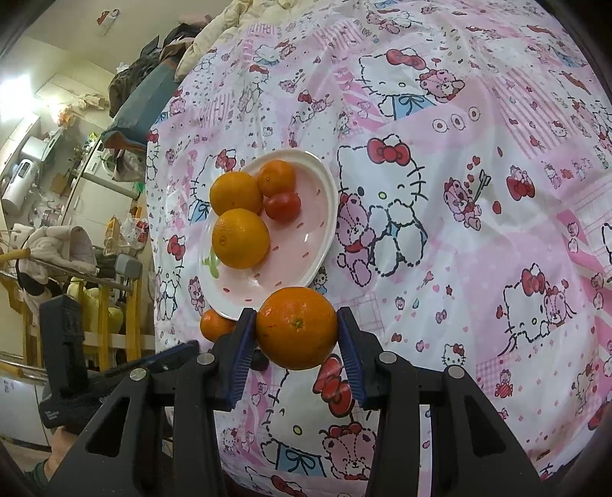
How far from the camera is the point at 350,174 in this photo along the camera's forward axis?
208 millimetres

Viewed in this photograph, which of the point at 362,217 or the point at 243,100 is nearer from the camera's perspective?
the point at 362,217

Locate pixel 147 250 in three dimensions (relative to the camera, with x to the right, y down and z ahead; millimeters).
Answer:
(-1238, -30, 1676)

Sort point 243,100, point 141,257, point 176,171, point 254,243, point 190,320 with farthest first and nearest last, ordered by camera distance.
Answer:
point 141,257
point 176,171
point 243,100
point 190,320
point 254,243

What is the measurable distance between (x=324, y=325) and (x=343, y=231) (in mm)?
112

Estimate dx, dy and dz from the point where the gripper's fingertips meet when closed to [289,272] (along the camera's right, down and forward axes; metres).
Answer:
(-0.008, -0.019, 0.102)

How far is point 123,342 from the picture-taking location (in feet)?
3.995

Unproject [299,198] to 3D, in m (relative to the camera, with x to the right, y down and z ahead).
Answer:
(0.003, -0.058, 0.237)

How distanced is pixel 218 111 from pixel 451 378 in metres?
0.535

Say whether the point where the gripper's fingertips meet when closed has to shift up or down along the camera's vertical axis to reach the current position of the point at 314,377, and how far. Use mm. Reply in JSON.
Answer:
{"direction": "down", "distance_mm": 69}

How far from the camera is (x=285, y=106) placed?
305mm

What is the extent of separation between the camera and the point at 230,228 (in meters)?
0.223

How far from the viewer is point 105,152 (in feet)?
5.948

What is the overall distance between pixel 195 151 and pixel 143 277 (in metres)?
1.617

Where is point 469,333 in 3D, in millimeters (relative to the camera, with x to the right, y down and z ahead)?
(115, 52, 120)

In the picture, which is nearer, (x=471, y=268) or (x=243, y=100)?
(x=471, y=268)

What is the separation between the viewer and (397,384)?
0.062 m

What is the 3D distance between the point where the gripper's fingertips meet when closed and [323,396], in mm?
81

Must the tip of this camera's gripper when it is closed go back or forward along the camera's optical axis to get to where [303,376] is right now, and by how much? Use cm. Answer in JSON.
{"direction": "forward", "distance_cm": 6.0}

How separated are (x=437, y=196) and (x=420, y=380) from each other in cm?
15.1

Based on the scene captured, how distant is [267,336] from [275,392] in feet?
0.426

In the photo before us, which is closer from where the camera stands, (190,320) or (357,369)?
(357,369)

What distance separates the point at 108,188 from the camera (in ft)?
6.441

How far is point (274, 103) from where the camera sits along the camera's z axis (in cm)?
30.5

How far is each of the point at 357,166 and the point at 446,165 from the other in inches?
3.28

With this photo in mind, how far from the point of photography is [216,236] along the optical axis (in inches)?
9.13

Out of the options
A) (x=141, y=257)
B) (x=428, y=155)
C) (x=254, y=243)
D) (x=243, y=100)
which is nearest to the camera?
(x=428, y=155)
